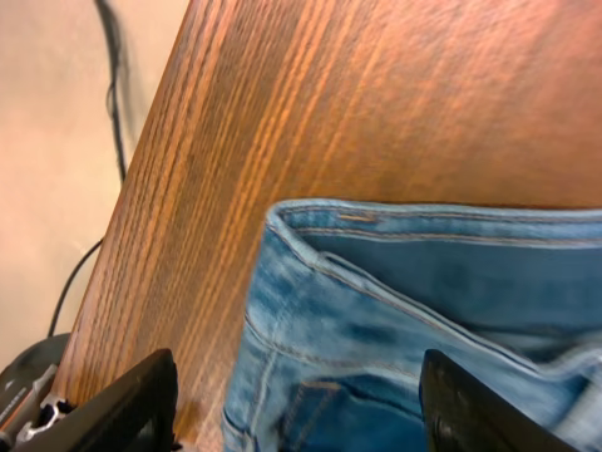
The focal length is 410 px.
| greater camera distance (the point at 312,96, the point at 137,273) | the point at 137,273 |
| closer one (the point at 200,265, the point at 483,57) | the point at 483,57 |
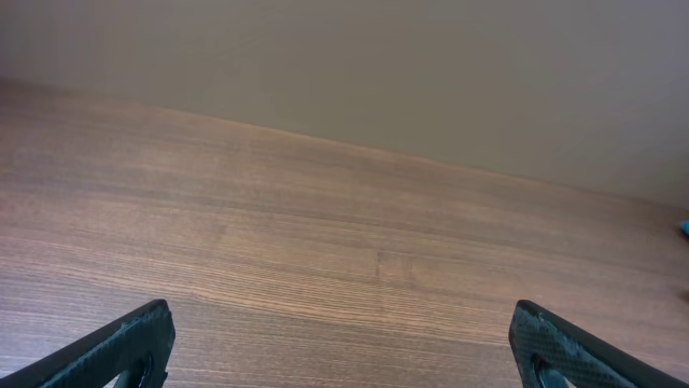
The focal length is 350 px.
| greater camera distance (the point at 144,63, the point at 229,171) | the point at 144,63 |
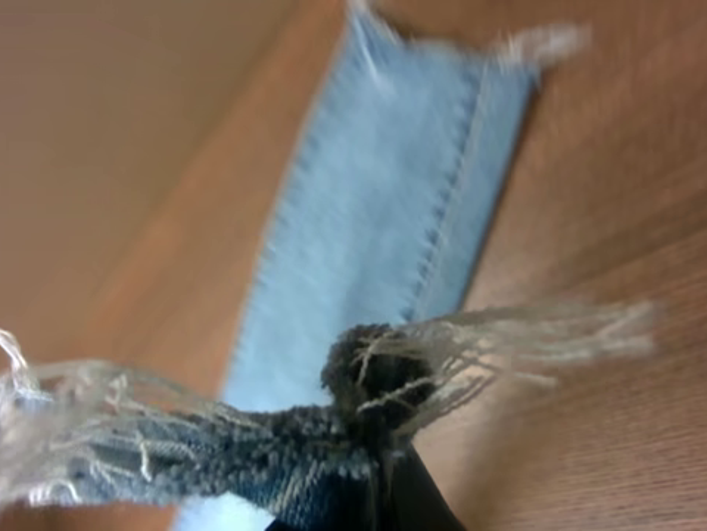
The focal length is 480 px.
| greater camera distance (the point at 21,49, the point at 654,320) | the point at 21,49 |
